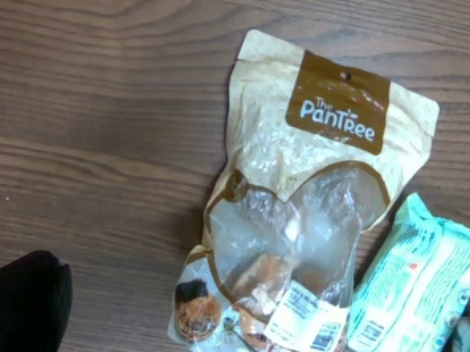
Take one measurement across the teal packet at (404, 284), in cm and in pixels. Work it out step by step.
True size ≈ 7.5 cm
Edges: (370, 266), (461, 314)
Apparent size = √((461 − 370)² + (314 − 266)²) = 103 px
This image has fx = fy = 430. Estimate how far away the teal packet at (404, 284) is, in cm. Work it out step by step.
Distance from the camera = focal length × true size / apparent size = 430 × 7.5 / 103 = 31.3 cm
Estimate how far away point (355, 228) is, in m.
0.289
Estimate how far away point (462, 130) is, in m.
0.330
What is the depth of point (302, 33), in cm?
31.7
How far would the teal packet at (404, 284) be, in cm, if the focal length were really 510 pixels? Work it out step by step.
Distance from the camera = focal length × true size / apparent size = 510 × 7.5 / 103 = 37.1 cm
